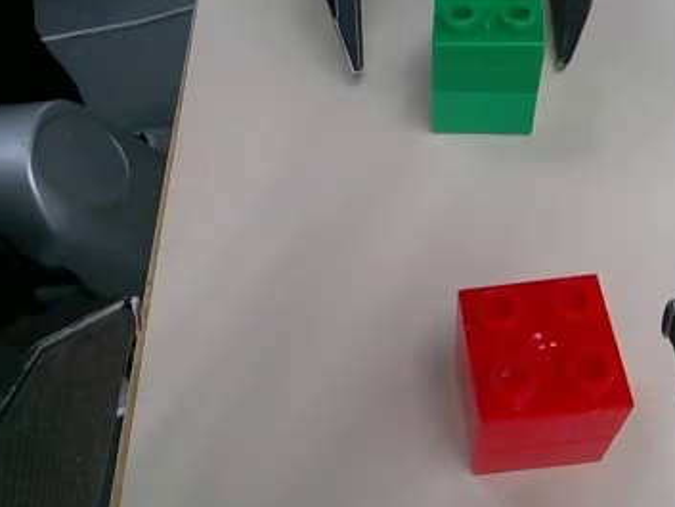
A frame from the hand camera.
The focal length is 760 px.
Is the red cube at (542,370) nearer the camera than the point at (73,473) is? no
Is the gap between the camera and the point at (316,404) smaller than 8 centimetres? no
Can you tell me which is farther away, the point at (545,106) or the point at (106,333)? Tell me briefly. The point at (545,106) lies farther out.
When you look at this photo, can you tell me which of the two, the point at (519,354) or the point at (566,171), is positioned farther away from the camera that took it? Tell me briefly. The point at (566,171), I'd say.
